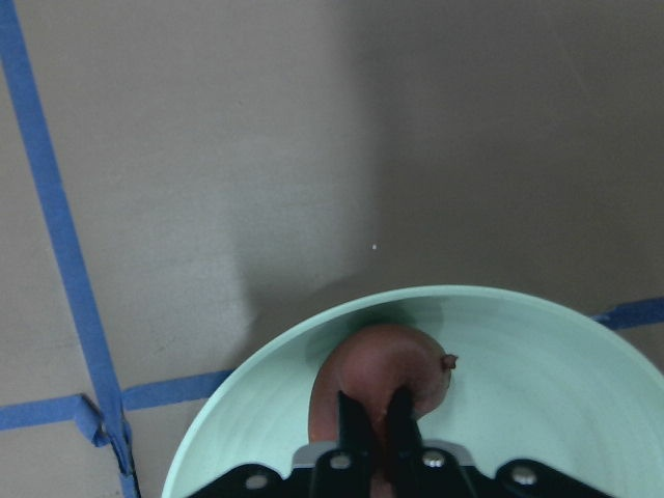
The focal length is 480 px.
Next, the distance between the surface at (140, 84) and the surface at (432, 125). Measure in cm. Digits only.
10.5
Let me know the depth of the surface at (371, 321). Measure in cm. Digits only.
17.4
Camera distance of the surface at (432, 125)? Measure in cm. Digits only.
17.3
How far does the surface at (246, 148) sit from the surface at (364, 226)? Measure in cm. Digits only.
5.2
